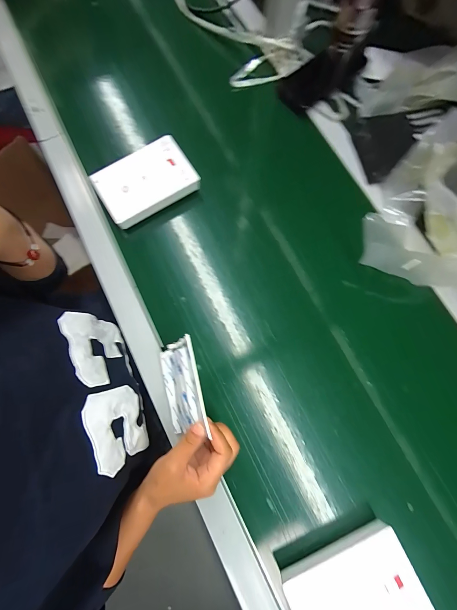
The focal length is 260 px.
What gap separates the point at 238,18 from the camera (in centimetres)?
53.5

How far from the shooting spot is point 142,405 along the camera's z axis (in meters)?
0.324

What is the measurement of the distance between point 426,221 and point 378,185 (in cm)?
9.7

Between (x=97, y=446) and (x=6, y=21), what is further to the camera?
(x=6, y=21)

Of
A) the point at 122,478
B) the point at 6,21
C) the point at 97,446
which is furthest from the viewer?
the point at 6,21

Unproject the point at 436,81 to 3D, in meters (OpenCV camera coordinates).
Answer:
(0.302, -0.323, 0.417)

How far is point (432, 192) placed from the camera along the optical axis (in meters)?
0.389

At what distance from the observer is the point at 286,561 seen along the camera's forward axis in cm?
31.0

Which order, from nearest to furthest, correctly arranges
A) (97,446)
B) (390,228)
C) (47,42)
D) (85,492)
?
1. (85,492)
2. (97,446)
3. (390,228)
4. (47,42)

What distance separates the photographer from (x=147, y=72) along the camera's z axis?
0.857 meters

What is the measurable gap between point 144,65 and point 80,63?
200 mm

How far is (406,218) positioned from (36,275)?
1.696 feet

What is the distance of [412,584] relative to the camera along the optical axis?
0.287m

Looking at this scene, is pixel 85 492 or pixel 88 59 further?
pixel 88 59

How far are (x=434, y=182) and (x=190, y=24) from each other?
1.952 feet

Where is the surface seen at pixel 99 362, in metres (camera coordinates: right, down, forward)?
(-0.144, 0.065, 0.276)

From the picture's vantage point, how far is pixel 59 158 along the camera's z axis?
0.457 meters

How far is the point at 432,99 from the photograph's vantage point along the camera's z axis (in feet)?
1.410

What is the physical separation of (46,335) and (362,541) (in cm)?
41.3

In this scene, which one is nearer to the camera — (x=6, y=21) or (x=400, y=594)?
(x=400, y=594)

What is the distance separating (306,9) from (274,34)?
0.130m

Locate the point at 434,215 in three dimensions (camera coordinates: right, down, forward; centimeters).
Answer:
(28.2, -12.1, 38.3)

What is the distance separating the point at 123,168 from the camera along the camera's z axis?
0.414 metres
